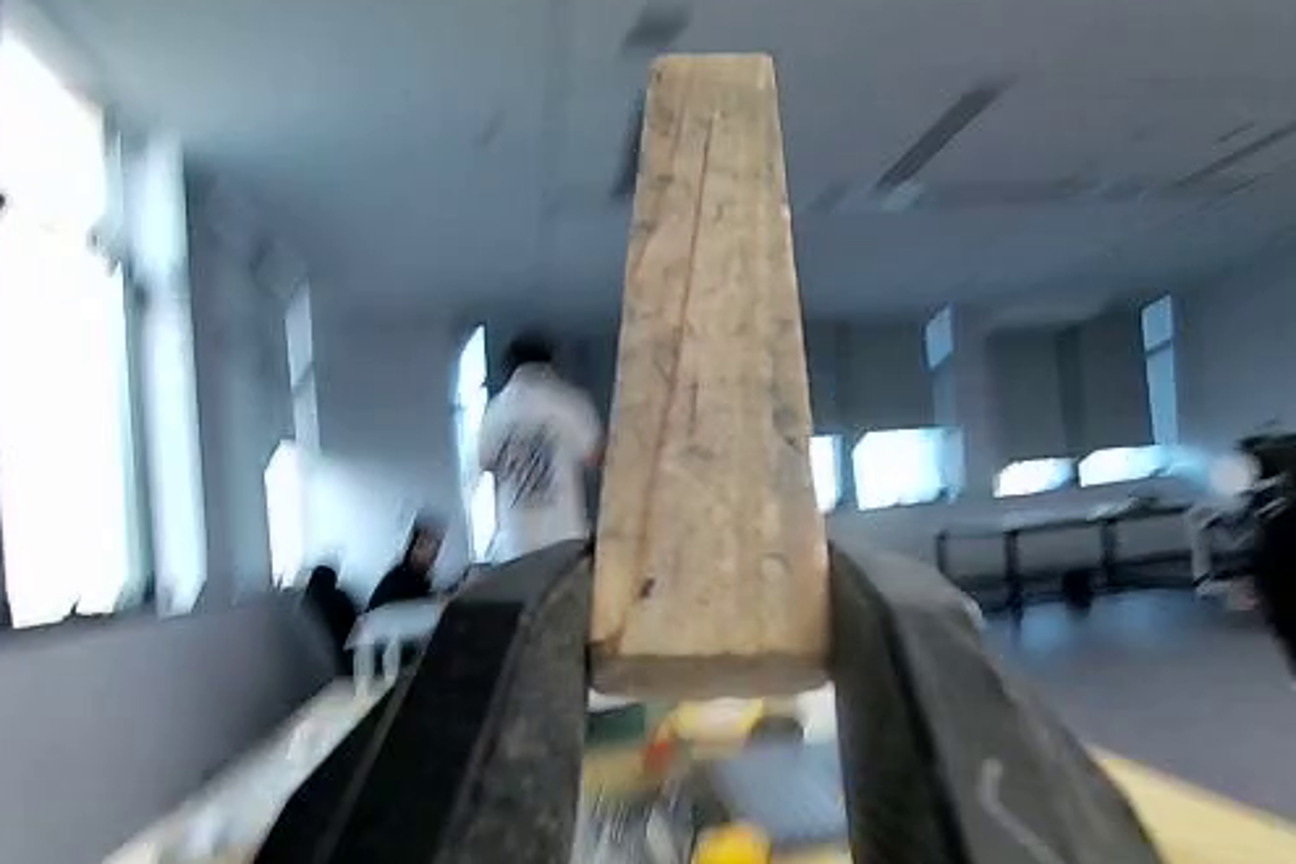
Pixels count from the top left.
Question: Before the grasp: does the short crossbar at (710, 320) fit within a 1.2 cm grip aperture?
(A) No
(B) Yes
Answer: A

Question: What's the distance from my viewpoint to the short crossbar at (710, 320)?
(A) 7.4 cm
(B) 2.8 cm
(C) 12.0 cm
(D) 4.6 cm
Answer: C

